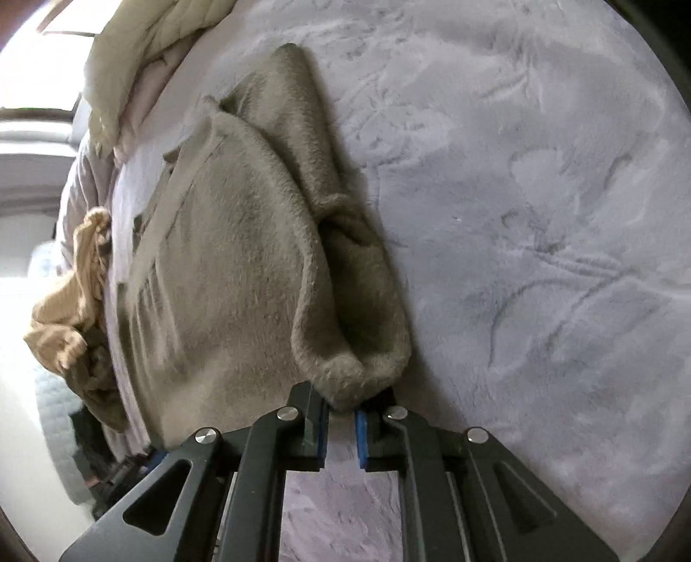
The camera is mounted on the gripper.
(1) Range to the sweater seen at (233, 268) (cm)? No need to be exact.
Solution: 15 cm
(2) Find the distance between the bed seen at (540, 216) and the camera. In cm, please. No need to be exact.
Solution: 7 cm
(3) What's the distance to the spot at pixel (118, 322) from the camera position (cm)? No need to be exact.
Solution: 29 cm
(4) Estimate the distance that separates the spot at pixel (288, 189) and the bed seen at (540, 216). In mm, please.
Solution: 105 mm
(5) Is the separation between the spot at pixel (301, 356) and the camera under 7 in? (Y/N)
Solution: Y
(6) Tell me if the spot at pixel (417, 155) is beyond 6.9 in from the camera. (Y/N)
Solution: N
